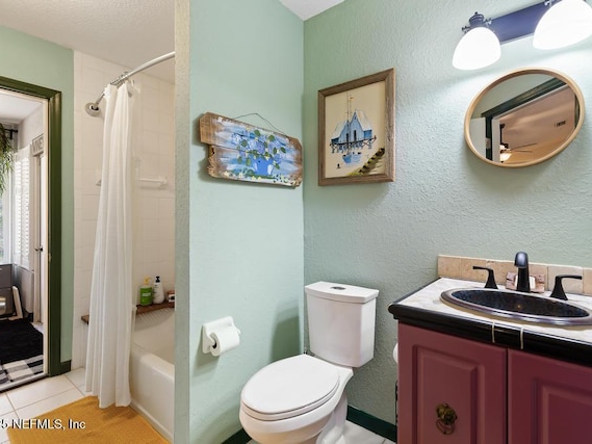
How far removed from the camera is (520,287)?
116 centimetres

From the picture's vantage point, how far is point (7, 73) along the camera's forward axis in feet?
6.79

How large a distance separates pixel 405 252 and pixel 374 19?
1.35m

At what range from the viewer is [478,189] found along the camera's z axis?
137cm

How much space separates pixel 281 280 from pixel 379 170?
89cm

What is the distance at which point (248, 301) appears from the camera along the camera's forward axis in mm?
1628

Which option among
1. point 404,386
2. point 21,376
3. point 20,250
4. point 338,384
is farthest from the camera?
point 20,250

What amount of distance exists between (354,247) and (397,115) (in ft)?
2.60

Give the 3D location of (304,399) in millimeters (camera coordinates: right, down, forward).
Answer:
(35, 733, 1199)

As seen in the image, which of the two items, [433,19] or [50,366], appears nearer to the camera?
[433,19]

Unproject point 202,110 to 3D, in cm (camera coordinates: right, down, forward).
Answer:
(-45, -54, 141)

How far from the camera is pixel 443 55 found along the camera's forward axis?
4.77 ft

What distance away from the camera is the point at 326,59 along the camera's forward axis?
1890 millimetres

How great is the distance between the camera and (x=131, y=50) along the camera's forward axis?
92.9 inches

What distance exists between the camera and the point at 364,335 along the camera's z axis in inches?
59.4

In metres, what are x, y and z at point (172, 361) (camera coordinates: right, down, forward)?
(-0.92, 1.04, 2.18)

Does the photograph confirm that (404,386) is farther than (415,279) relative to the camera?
No

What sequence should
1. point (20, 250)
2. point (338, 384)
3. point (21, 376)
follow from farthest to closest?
point (20, 250)
point (21, 376)
point (338, 384)

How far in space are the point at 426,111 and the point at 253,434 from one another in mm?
1681

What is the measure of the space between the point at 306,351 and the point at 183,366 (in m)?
0.87

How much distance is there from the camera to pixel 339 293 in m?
1.54

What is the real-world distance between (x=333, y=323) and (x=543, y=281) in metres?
0.96

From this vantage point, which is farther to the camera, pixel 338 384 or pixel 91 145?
pixel 91 145
